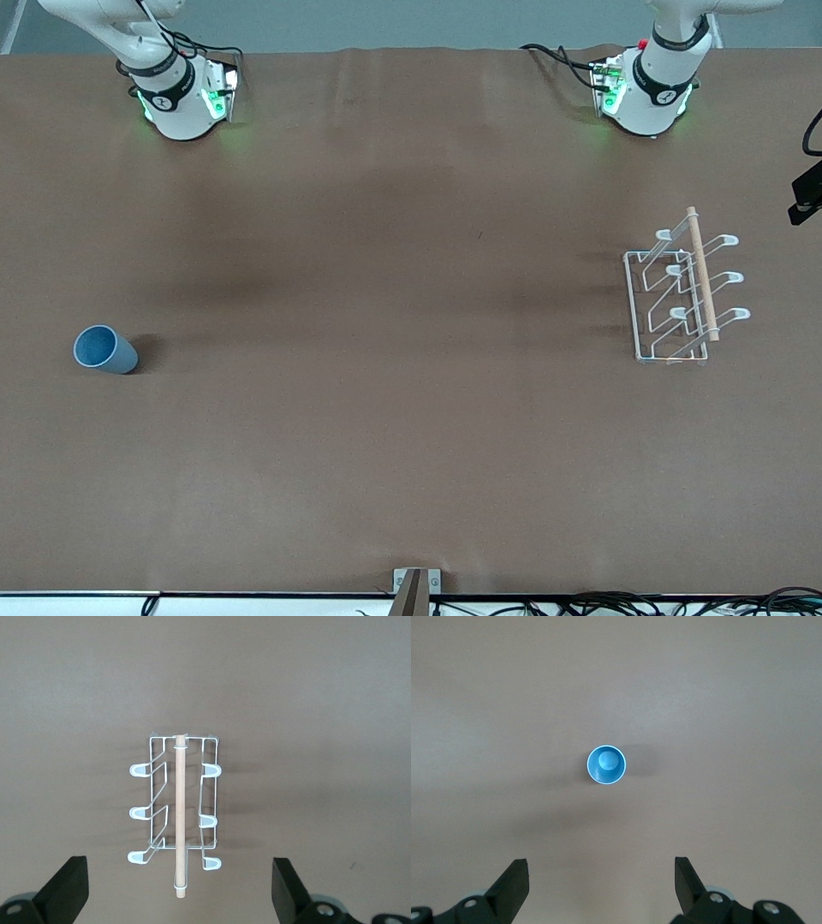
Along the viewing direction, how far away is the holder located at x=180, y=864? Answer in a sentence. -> I'd estimate 47.0 cm.
